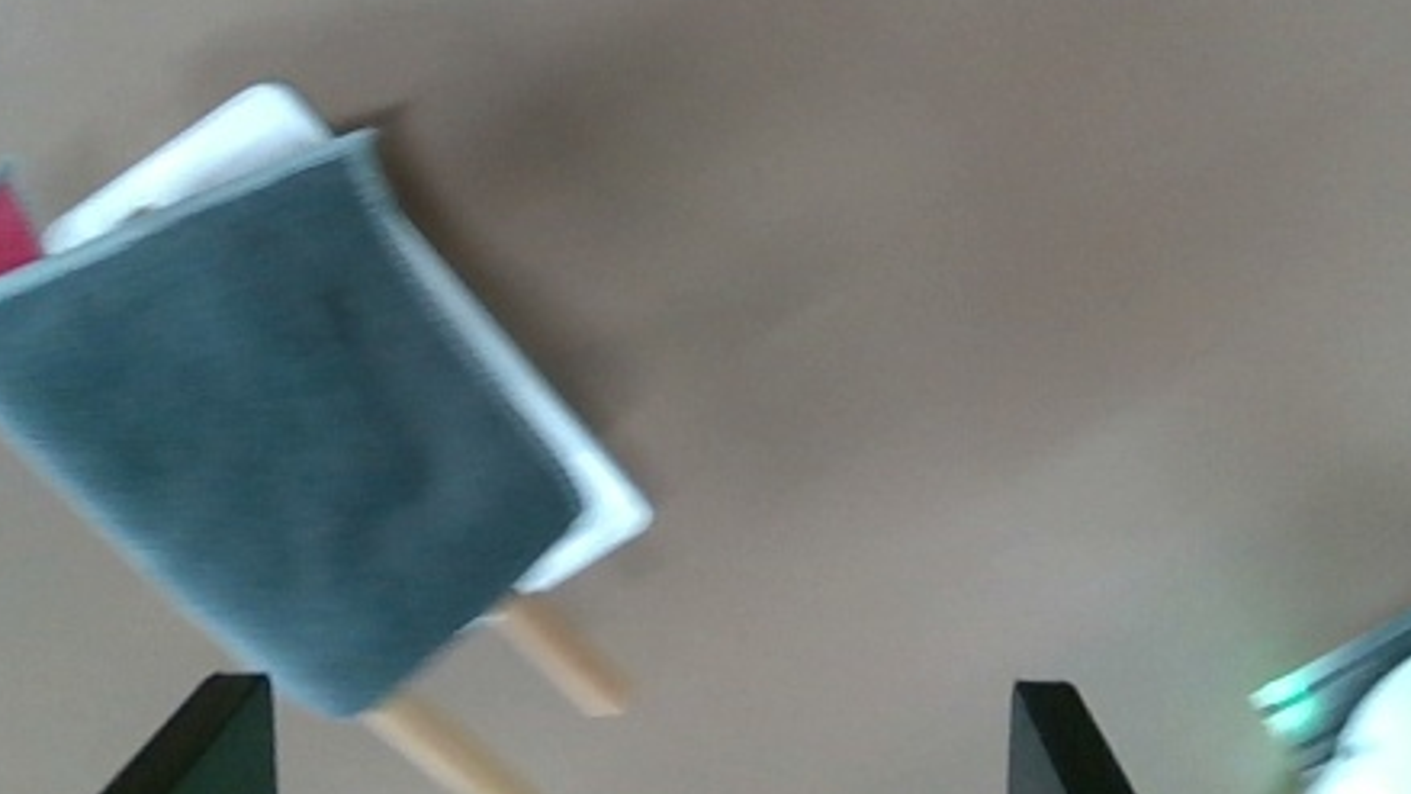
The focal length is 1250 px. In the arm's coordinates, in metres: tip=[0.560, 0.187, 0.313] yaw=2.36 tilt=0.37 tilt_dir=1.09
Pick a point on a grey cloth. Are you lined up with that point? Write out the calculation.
Grey cloth: pixel (229, 377)
Where the gripper would land: (596, 29)
Offset right in the picture ~ -0.113 m
Offset up in the picture ~ -0.063 m
Picture right, in the arm's axes = (cos(yaw), sin(yaw)) = (cos(2.36), sin(2.36)) = (-0.710, 0.704)
Picture up, in the arm's axes = (-sin(yaw), cos(yaw)) = (-0.704, -0.710)
Move = offset right * picture right + offset up * picture up = -0.113 * (-0.710, 0.704) + (-0.063) * (-0.704, -0.710) = (0.125, -0.035) m
New position = tip + move = (0.560, 0.187) + (0.125, -0.035) = (0.685, 0.152) m
Distance to move = sqrt(0.125**2 + (-0.035)**2) = 0.130 m
Lined up (within 0.02 m)? 0.130 >= 0.02, so no
